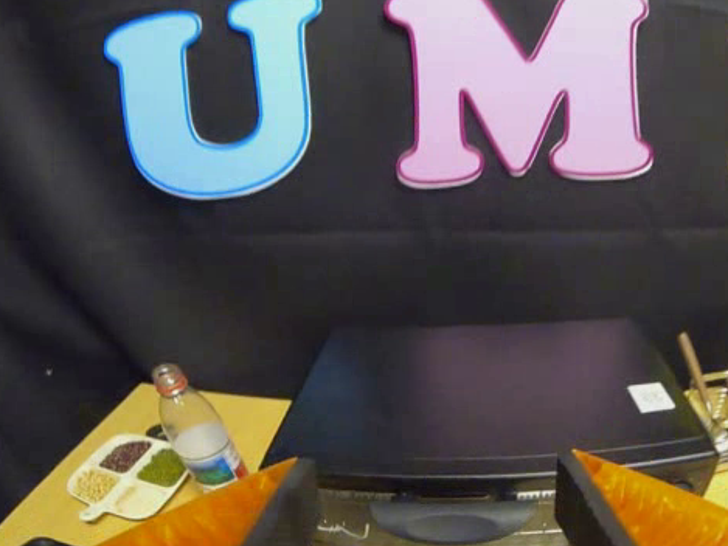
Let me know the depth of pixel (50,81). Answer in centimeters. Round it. ~64 cm
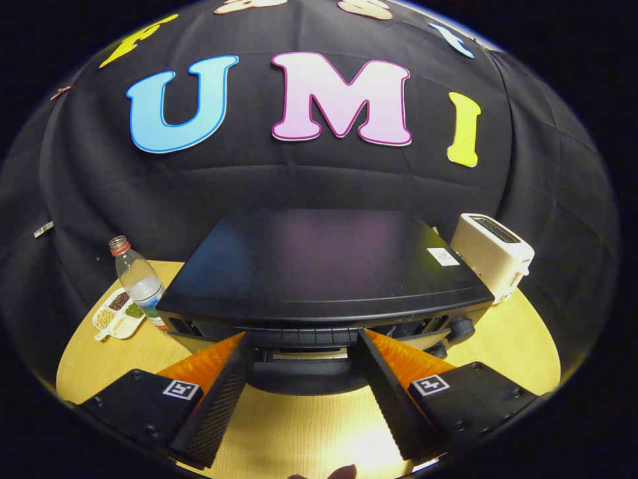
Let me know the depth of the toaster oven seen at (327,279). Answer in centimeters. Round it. ~18 cm
